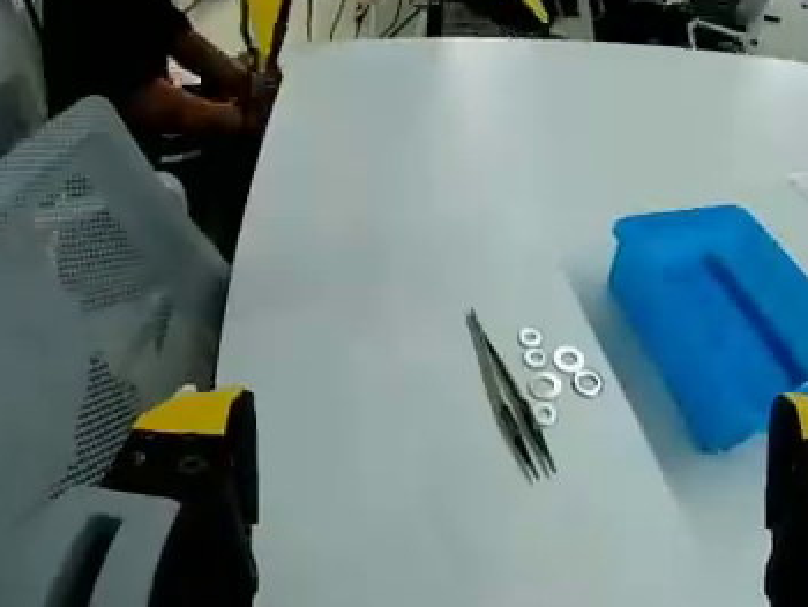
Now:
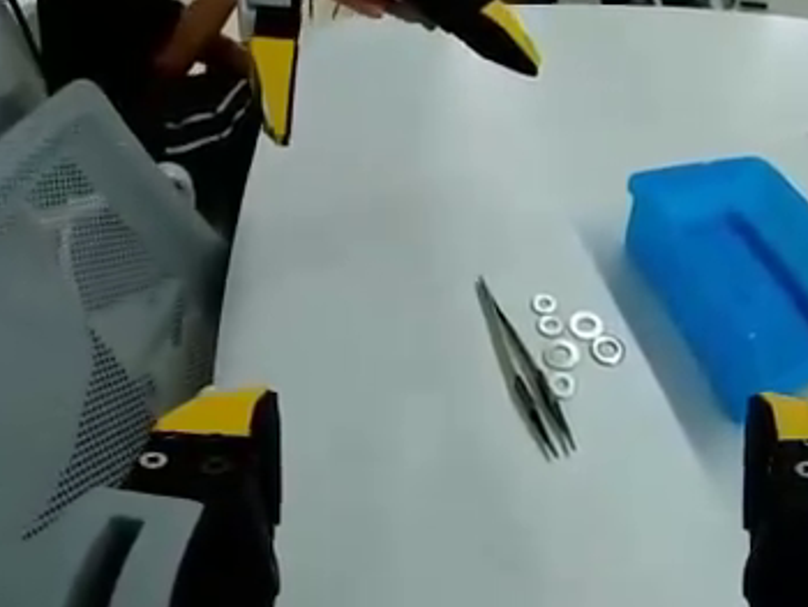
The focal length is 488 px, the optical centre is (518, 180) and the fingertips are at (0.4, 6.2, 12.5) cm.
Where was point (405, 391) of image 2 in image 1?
[396, 413]
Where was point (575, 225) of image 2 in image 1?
[562, 263]
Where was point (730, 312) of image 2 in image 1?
[705, 352]
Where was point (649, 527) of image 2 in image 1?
[624, 548]
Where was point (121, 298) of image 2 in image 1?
[111, 302]
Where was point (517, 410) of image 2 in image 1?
[502, 435]
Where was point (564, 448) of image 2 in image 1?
[545, 472]
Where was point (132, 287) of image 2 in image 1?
[121, 290]
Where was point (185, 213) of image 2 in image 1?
[181, 222]
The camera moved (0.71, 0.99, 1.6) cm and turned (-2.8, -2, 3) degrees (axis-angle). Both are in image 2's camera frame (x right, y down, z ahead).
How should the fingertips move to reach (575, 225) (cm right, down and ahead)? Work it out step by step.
Match in image 1: (562, 263)
Lens distortion: too large to triangulate
Depth ~ 34.3 cm
Right of the camera = (x - centre x) * depth / focal length = (575 - 518) * 34.3 / 488 = 4.0 cm
Down from the camera = (y - centre y) * depth / focal length = (225 - 180) * 34.3 / 488 = 3.2 cm
From the fingertips = (right, down, depth) - fingertips = (4.0, 3.2, 34.3) - (0.4, 6.2, 12.5) = (3.6, -3.0, 21.8) cm
Would the fingertips close on that exact spot? no
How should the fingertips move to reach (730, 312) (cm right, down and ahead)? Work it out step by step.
Match in image 1: (705, 352)
Lens distortion: too large to triangulate
Depth ~ 22.0 cm
Right of the camera ~ 10.6 cm
Down from the camera ~ 6.6 cm
From the fingertips = (right, down, depth) - fingertips = (10.6, 6.6, 22.0) - (0.4, 6.2, 12.5) = (10.2, 0.4, 9.5) cm
Would the fingertips close on that exact spot? no
